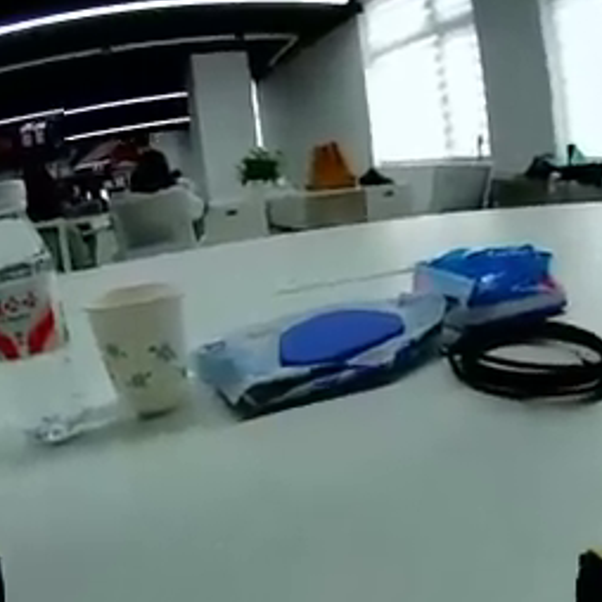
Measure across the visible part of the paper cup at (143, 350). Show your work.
Actual size ≈ 5.7 cm
Edges: (103, 354), (184, 347)
Apparent size = √((184 − 103)² + (354 − 347)²) = 81 px
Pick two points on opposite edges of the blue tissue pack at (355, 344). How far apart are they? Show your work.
Actual size ≈ 19.2 cm
Edges: (205, 381), (442, 323)
Apparent size = √((442 − 205)² + (381 − 323)²) = 244 px
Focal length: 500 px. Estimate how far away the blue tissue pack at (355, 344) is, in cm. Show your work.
Distance from the camera = focal length × actual size / apparent size = 500 × 19.2 / 244 = 39.3 cm
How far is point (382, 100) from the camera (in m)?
4.571
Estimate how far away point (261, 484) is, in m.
0.253
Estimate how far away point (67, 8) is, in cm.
353.3
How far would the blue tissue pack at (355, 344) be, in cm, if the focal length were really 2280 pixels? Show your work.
Distance from the camera = focal length × actual size / apparent size = 2280 × 19.2 / 244 = 179.4 cm
